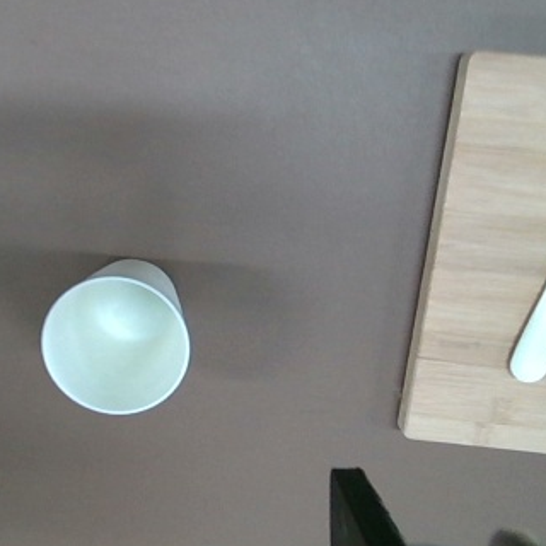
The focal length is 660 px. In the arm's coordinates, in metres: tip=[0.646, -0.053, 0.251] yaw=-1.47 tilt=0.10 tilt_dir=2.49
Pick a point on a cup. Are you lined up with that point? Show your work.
Cup: at (115, 335)
Spot straight below the gripper: (184, 258)
Gap right in the image ≈ -0.045 m
Gap up in the image ≈ -0.049 m
Image right, in the arm's axes = (cos(yaw), sin(yaw)) = (cos(-1.47), sin(-1.47)) = (0.101, -0.995)
Image up, in the arm's axes = (-sin(yaw), cos(yaw)) = (0.995, 0.101)
Move = gap right × image right + gap up × image up = -0.045 × (0.101, -0.995) + (-0.049) × (0.995, 0.101) = (-0.053, 0.040) m
New position = tip + move = (0.646, -0.053) + (-0.053, 0.040) = (0.593, -0.013) m
Length of the move = √((-0.053)² + 0.040²) = 0.066 m
Lined up (within 0.02 m)? 0.066 ≥ 0.02, so no
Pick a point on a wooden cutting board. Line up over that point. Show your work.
Wooden cutting board: at (528, 116)
Spot straight below the gripper: (184, 258)
Gap right in the image ≈ 0.195 m
Gap up in the image ≈ 0.086 m
Image right, in the arm's axes = (cos(yaw), sin(yaw)) = (cos(-1.47), sin(-1.47)) = (0.101, -0.995)
Image up, in the arm's axes = (-sin(yaw), cos(yaw)) = (0.995, 0.101)
Move = gap right × image right + gap up × image up = 0.195 × (0.101, -0.995) + 0.086 × (0.995, 0.101) = (0.105, -0.185) m
New position = tip + move = (0.646, -0.053) + (0.105, -0.185) = (0.751, -0.238) m
Length of the move = √(0.105² + (-0.185)²) = 0.213 m
Lined up before moving (within 0.02 m)? 0.213 ≥ 0.02, so no
